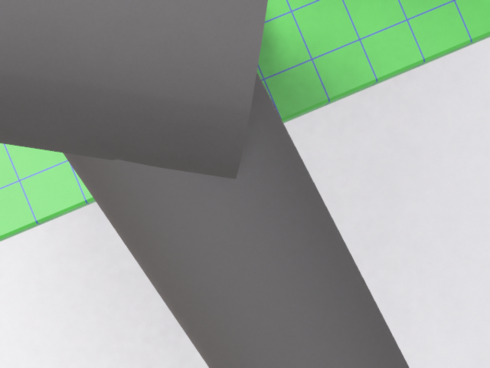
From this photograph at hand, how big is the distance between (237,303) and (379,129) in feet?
4.298

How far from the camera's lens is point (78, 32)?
39.5 cm

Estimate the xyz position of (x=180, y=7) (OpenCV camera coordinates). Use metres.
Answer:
(-0.021, -0.056, 0.395)

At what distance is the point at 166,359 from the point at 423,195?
17.11 inches

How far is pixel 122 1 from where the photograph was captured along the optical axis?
39.4 cm

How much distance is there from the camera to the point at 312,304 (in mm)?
501

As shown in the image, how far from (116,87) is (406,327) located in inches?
55.45

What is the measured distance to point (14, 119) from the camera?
0.416 meters

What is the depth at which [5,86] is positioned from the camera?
1.327 feet

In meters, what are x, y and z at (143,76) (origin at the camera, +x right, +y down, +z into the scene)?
(-0.033, -0.035, 0.400)

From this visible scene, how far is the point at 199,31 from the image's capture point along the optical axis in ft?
1.294

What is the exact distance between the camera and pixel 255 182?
0.462m

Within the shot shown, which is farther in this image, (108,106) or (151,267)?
(151,267)

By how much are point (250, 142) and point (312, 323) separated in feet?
0.300

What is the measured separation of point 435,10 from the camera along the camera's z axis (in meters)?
0.889

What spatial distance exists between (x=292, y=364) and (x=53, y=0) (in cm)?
19.7

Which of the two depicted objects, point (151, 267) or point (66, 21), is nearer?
point (66, 21)

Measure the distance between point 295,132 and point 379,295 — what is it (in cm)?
26.1

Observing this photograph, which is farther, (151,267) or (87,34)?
(151,267)

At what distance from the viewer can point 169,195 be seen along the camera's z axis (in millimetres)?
450

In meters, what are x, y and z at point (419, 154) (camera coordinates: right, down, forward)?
(0.251, -0.042, 1.779)
